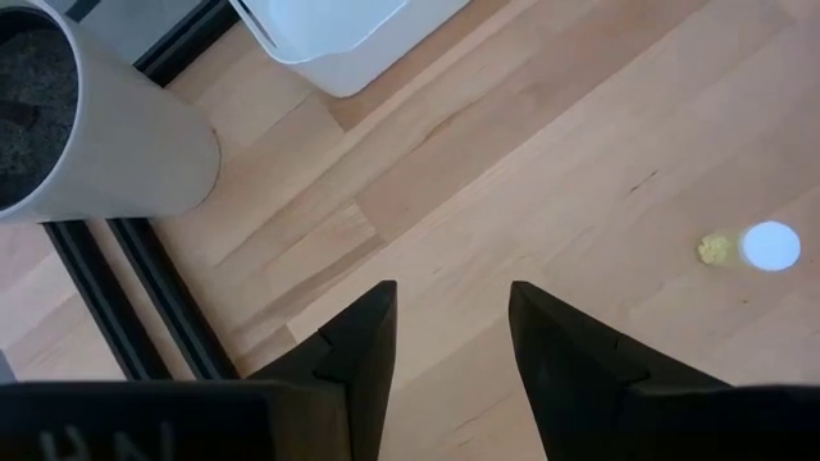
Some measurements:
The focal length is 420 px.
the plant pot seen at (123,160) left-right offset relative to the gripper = 19 centimeters to the left
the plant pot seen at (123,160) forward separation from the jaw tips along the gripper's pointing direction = 16 centimeters
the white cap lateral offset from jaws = 18 centimeters to the right
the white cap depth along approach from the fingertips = 11 centimeters
